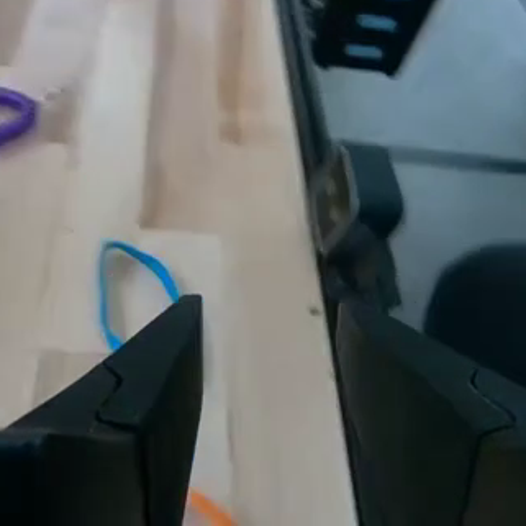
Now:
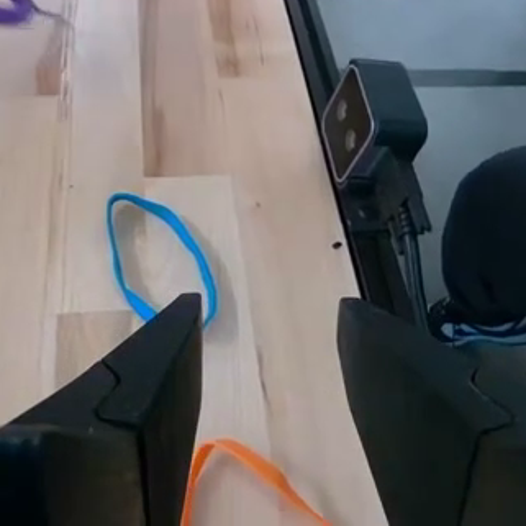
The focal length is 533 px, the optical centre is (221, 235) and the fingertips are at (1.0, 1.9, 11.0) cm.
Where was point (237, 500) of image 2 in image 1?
out of view
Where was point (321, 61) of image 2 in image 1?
[316, 137]
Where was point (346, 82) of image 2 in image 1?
[335, 162]
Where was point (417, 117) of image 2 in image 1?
[395, 200]
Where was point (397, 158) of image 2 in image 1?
[375, 235]
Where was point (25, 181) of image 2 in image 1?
[27, 220]
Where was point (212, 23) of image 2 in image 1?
[219, 91]
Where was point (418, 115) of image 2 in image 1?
[397, 199]
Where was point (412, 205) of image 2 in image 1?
[385, 279]
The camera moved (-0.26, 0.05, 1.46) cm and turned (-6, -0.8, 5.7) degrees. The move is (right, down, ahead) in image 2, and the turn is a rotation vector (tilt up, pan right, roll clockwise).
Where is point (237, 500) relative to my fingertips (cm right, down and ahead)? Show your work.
Same point in image 1: out of view, so can't triangulate
Depth by eye ≈ 19.4 cm
Right of the camera = (x − centre x) × depth / focal length = (237 − 221) × 19.4 / 533 = 0.6 cm
Down from the camera = (y − centre y) × depth / focal length = (500 − 235) × 19.4 / 533 = 9.6 cm
Offset = (right, down, depth) − fingertips = (0.6, 9.6, 19.4) − (1.0, 1.9, 11.0) = (-0.4, 7.7, 8.4) cm
Between the fingers? no
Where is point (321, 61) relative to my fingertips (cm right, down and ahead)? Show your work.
Same point in image 1: (316, 137)
Lens distortion: small
Corrected for the turn = (316, 137) rotated by (6, 0.8, -5.7) degrees = (313, 68)
Parallax in x = 313 − 321 = -8 px, too small to triangulate
Depth by eye ≈ 32.0 cm
Right of the camera = (x − centre x) × depth / focal length = (321 − 221) × 32.0 / 533 = 6.0 cm
Down from the camera = (y − centre y) × depth / focal length = (61 − 235) × 32.0 / 533 = -10.4 cm
Offset = (right, down, depth) − fingertips = (6.0, -10.4, 32.0) − (1.0, 1.9, 11.0) = (5.0, -12.3, 21.0) cm
Between the fingers? no
